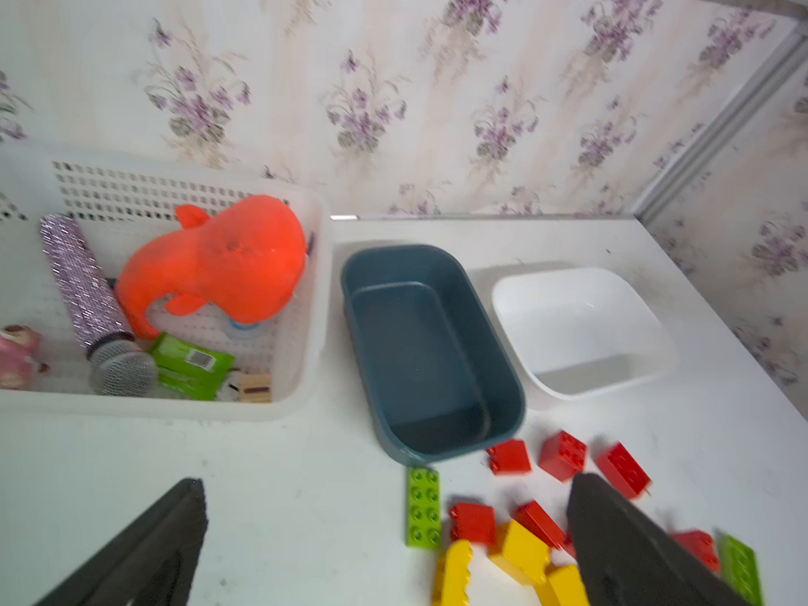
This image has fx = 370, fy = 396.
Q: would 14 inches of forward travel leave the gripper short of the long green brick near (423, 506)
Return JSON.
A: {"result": false}
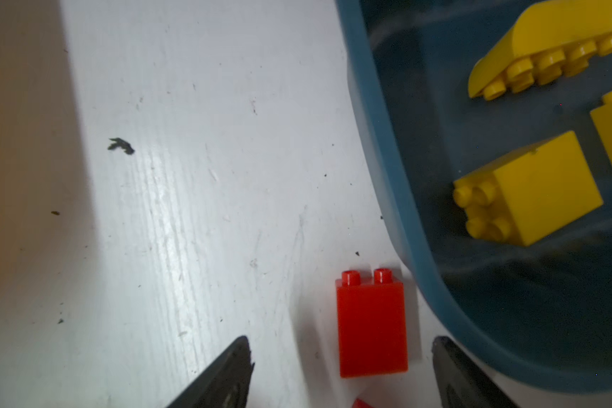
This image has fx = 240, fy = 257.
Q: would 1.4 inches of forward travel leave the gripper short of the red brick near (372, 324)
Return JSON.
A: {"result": false}
